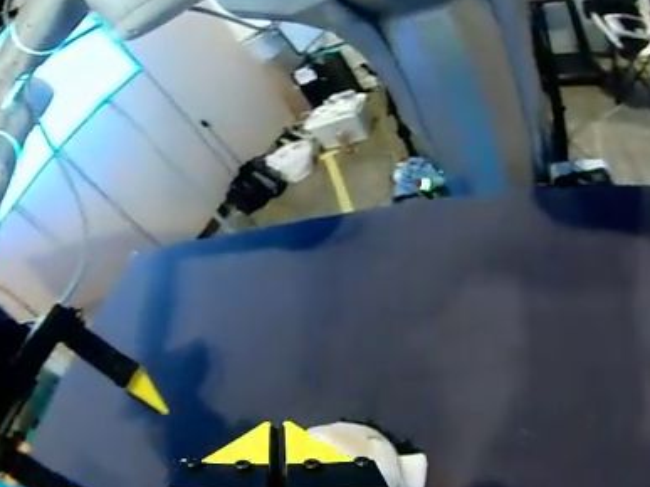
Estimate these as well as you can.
What depth does the camera see the spot at pixel (177,410) at? Reply in plain English.
Answer: Approximately 43.0 cm.
distance from camera to the spot at pixel (224,136)? Reply in plain English.
Answer: I'd estimate 245.4 cm.
How do the spot at pixel (425,301) and the spot at pixel (457,57) compare, which is closer to the camera? Reply in plain English.
Answer: The spot at pixel (425,301), it seems.
Depth to the spot at pixel (445,91), please. Reply in plain English.
Answer: I'd estimate 62.1 cm.
Estimate the camera's range to the spot at pixel (170,321). Reply in plain English.
Answer: Its depth is about 59.1 cm.
